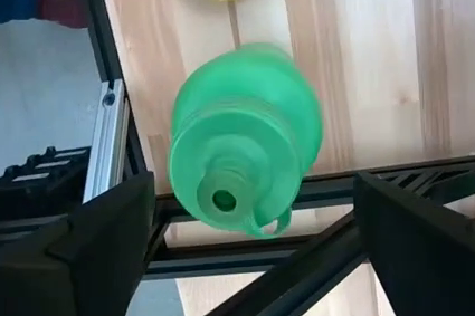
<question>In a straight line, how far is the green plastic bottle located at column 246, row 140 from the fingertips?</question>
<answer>approx 1.7 centimetres</answer>
